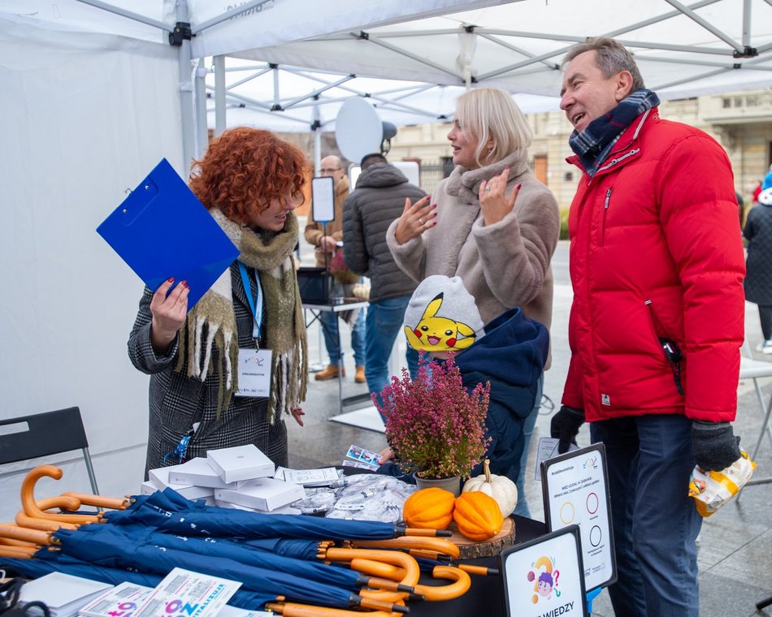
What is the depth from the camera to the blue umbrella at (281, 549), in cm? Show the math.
Edges: (242, 543), (318, 552)
Actual size across the view ≈ 14.0 cm
Apparent size = √((318 - 242)² + (552 - 543)²) = 77 px
Focal length ≈ 740 px
Depth = focal length × actual size / apparent size = 740 × 14.0 / 77 = 134.5 cm
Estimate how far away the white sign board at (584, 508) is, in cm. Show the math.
Edges: (570, 451), (587, 592)
Actual size across the view ≈ 30.1 cm
Apparent size = √((587 - 570)² + (592 - 451)²) = 142 px
Depth = focal length × actual size / apparent size = 740 × 30.1 / 142 = 156.9 cm
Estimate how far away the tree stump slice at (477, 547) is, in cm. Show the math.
Edges: (448, 538), (515, 532)
Actual size across the view ≈ 13.1 cm
Apparent size = √((515 - 448)² + (538 - 532)²) = 67 px
Depth = focal length × actual size / apparent size = 740 × 13.1 / 67 = 144.7 cm
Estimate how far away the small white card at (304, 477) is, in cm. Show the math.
Edges: (274, 477), (342, 477)
Actual size across the view ≈ 16.5 cm
Apparent size = 342 - 274 = 68 px
Depth = focal length × actual size / apparent size = 740 × 16.5 / 68 = 179.6 cm
